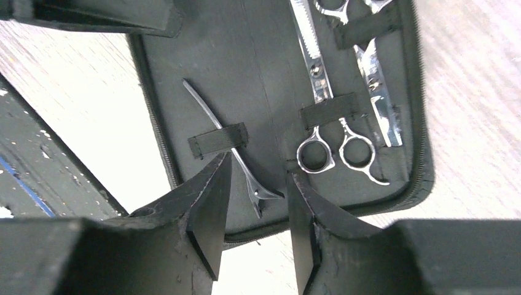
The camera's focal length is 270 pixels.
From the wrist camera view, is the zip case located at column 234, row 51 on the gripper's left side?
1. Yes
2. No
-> 1
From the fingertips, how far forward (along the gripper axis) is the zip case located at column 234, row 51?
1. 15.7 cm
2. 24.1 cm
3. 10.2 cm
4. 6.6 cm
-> 3
